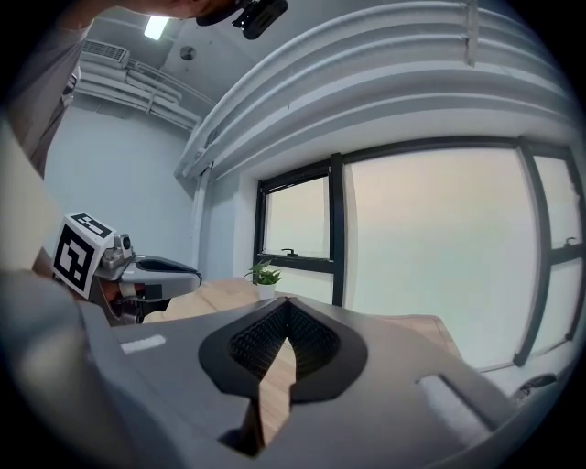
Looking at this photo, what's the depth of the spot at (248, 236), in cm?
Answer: Its depth is about 141.7 cm.
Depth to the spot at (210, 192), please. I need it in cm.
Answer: Looks like 174.9 cm.
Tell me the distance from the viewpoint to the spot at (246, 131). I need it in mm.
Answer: 983 mm from the camera.
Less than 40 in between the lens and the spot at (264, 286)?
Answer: Yes.
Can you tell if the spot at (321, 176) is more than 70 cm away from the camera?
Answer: Yes.
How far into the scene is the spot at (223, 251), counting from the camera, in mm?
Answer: 1391 mm, roughly.
